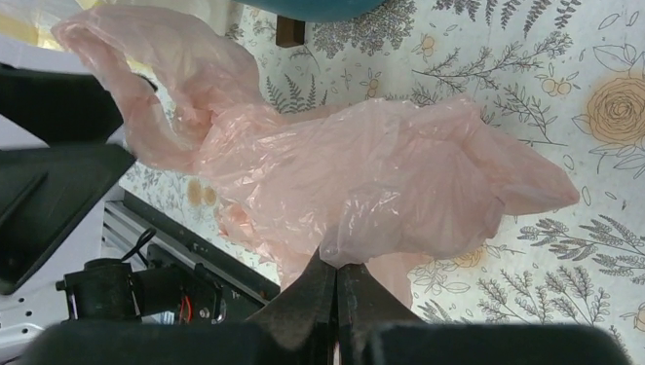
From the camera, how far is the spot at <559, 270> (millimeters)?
277
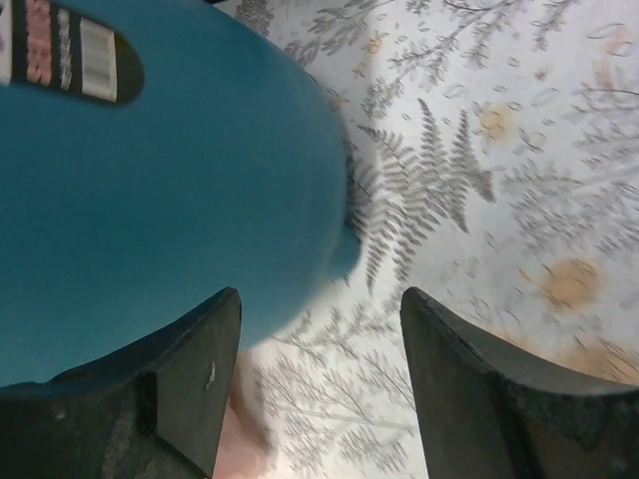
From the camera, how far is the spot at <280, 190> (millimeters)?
193
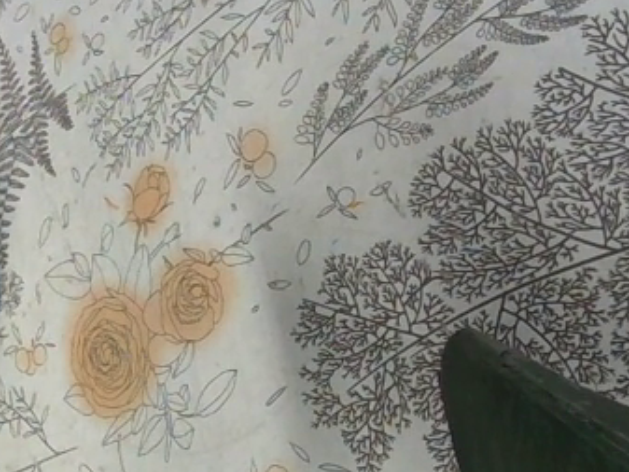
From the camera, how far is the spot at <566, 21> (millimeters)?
197
